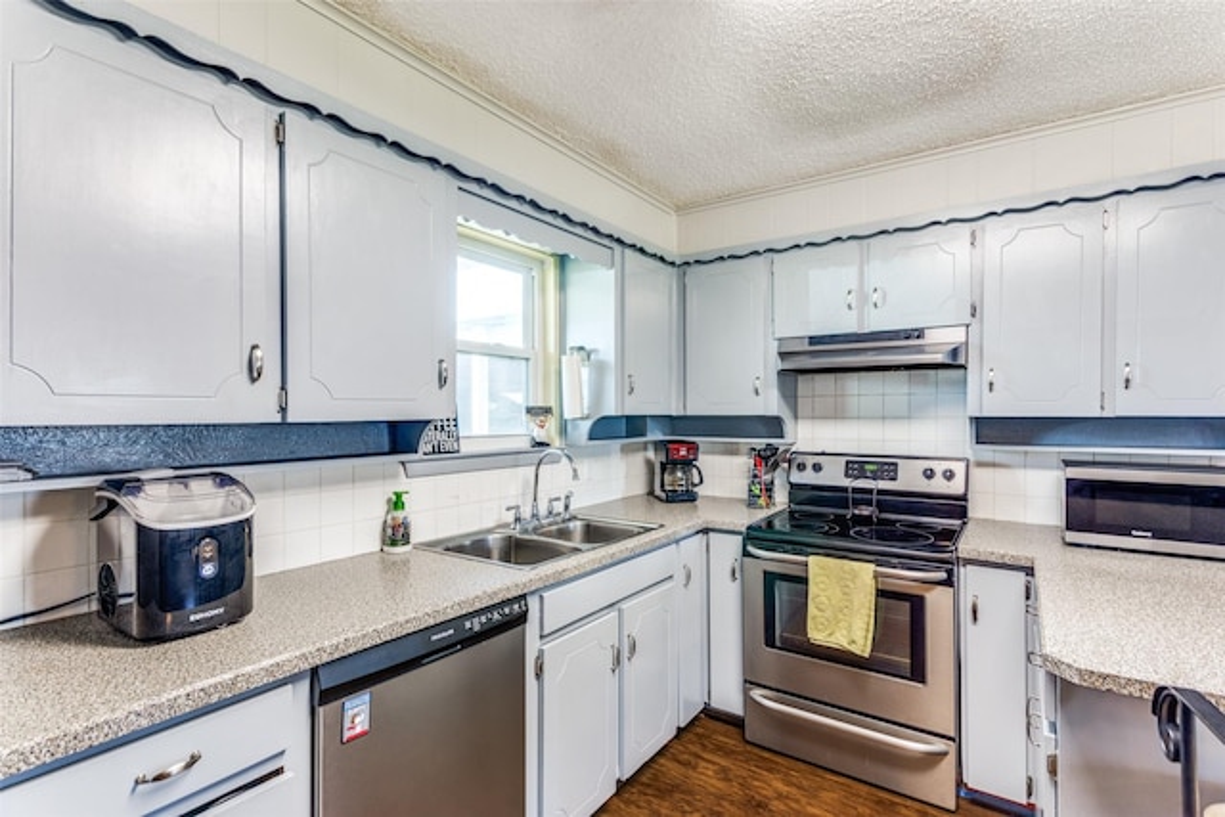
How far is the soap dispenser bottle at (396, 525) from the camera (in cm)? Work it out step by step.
Opposite edges: (396, 490), (396, 552)
Actual size ≈ 20.2 cm
Size in the image = 552 - 490 = 62 px
Focal length ≈ 610 px
Distance = focal length × actual size / size in the image = 610 × 20.2 / 62 = 198.7 cm
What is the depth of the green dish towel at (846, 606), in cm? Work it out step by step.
Opposite edges: (841, 559), (841, 651)
Actual size ≈ 33.7 cm
Size in the image = 651 - 559 = 92 px
Distance = focal length × actual size / size in the image = 610 × 33.7 / 92 = 223.4 cm
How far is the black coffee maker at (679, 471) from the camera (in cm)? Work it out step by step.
Opposite edges: (679, 440), (679, 502)
Actual size ≈ 31.7 cm
Size in the image = 502 - 440 = 62 px
Distance = focal length × actual size / size in the image = 610 × 31.7 / 62 = 311.9 cm
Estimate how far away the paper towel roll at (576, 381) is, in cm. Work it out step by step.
Opposite edges: (574, 352), (575, 419)
Actual size ≈ 29.0 cm
Size in the image = √((575 - 574)² + (419 - 352)²) = 67 px
Distance = focal length × actual size / size in the image = 610 × 29.0 / 67 = 264.0 cm
